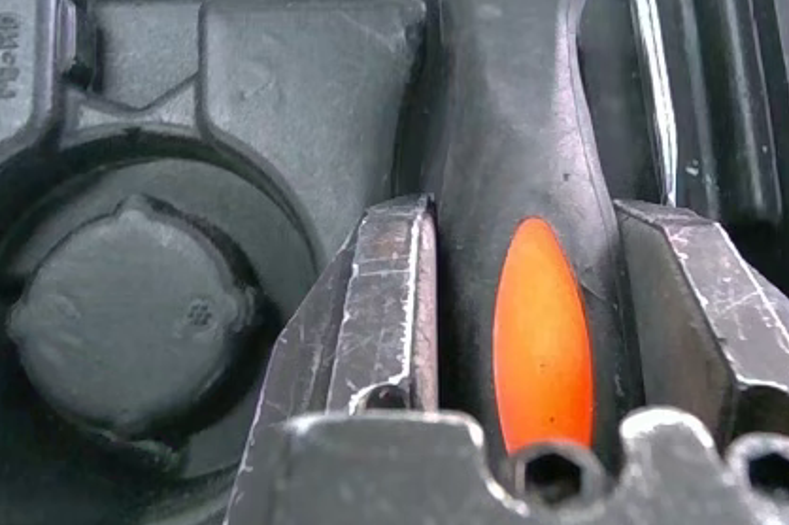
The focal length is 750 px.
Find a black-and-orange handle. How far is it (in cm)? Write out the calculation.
Position in the image: (525, 261)
Edges: (439, 207), (604, 189)
Apparent size = √((604 - 439)² + (207 - 189)²) = 166 px
Physical size ≈ 2.0 cm
Depth = focal length · physical size / apparent size = 750 · 2.0 / 166 = 9.0 cm
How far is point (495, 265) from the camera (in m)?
0.084
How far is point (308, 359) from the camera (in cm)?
6.5
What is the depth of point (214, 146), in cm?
10.8
